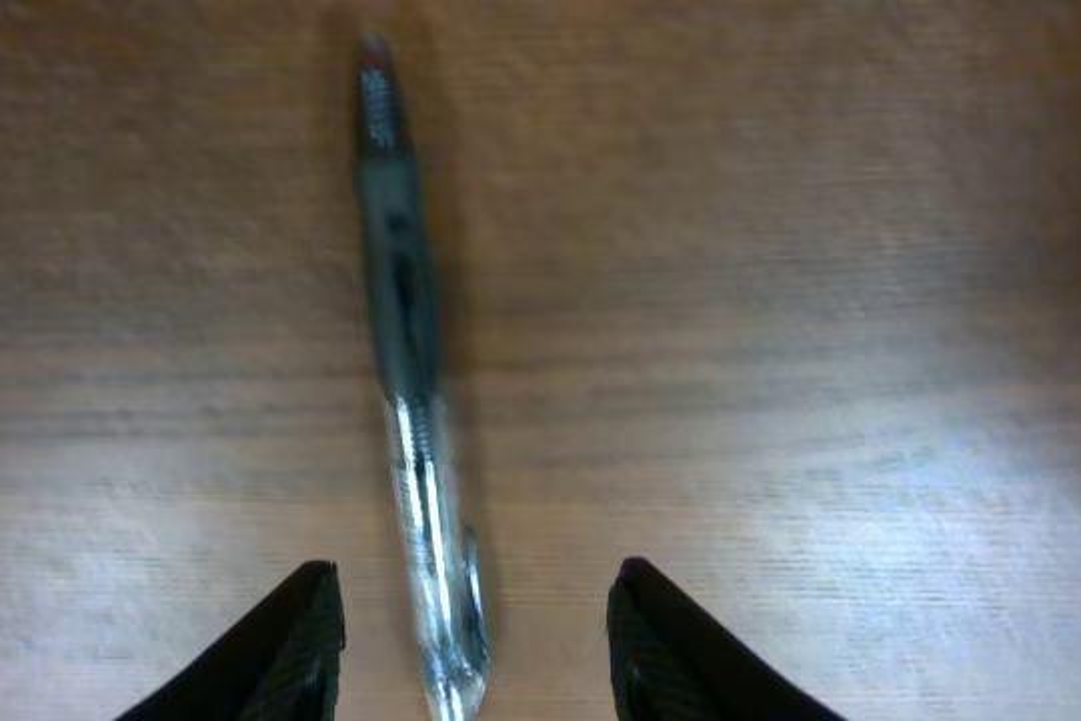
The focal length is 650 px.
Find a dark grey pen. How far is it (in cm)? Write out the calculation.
Pixel: (397, 273)
Edges: (382, 382), (441, 373)
Span in pixels = √((441 - 382)² + (382 - 373)²) = 60 px
Real span ≈ 1.1 cm
Distance = focal length · real span / span in pixels = 650 · 1.1 / 60 = 11.9 cm
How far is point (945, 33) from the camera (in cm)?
9.9
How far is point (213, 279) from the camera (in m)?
0.114
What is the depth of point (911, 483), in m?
0.125
